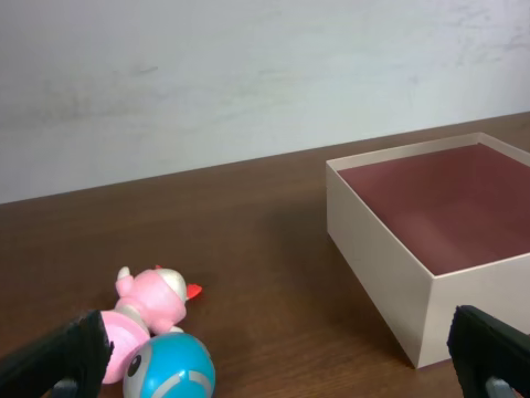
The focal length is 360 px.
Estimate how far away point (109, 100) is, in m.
0.544
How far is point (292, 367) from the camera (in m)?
0.278
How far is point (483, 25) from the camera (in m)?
0.626
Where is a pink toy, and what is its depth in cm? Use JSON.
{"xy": [155, 293], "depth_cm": 30.4}
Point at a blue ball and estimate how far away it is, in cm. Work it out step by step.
Position in the image: (169, 370)
Edges: (129, 365), (212, 365)
Apparent size = 212 - 129 = 83 px
Real size ≈ 5.3 cm
Depth = focal length * real size / apparent size = 360 * 5.3 / 83 = 23.0 cm
